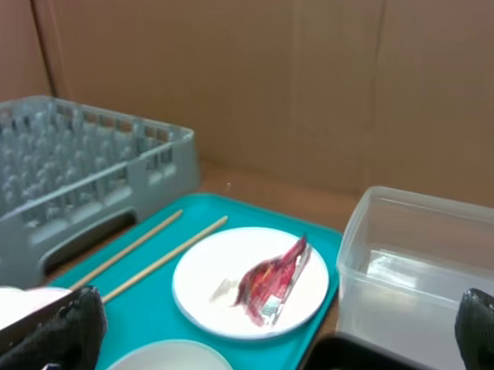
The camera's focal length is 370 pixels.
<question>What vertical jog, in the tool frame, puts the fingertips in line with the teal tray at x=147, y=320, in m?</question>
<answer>0.249 down</answer>
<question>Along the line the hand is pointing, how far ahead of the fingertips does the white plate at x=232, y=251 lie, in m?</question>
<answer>0.348</answer>
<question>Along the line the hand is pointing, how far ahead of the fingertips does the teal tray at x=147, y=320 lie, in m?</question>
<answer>0.230</answer>
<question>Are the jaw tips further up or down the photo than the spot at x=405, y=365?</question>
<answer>up</answer>
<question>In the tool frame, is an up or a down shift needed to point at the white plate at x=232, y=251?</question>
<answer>down</answer>
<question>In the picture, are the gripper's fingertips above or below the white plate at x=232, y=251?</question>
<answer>below</answer>
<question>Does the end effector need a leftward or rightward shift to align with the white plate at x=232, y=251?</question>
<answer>left</answer>
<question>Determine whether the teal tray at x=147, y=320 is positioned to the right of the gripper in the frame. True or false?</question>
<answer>false</answer>
